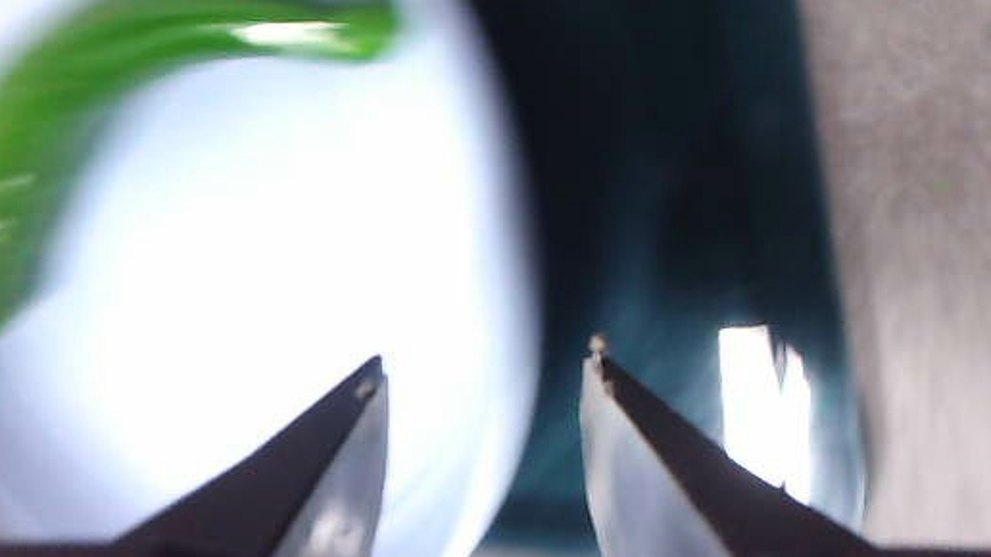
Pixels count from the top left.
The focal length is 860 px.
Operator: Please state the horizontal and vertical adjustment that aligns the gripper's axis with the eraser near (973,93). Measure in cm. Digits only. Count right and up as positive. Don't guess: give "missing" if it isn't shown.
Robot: missing
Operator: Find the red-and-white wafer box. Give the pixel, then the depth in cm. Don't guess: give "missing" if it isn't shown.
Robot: missing
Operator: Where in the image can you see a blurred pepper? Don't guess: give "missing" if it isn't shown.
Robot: (72,145)
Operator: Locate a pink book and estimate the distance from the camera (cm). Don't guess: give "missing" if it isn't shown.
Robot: missing
